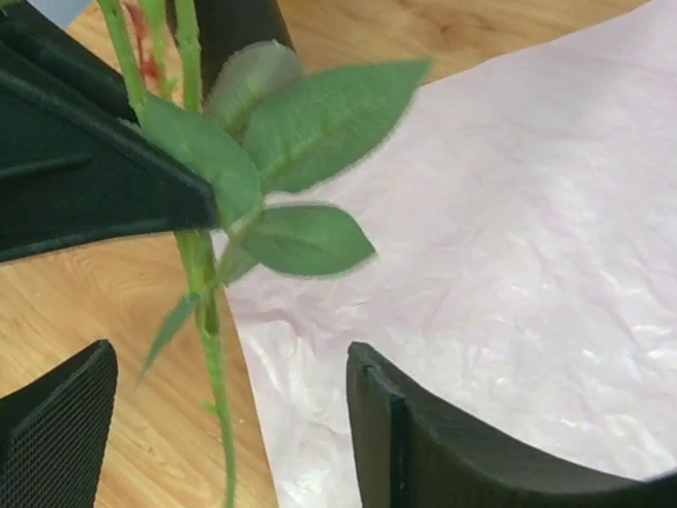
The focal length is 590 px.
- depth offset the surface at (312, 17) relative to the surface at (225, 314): 15 cm
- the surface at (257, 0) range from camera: 43 cm
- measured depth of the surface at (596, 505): 4 cm
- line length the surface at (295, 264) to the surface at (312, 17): 52 cm
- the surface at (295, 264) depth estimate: 17 cm
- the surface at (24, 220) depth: 15 cm
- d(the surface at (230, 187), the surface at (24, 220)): 6 cm
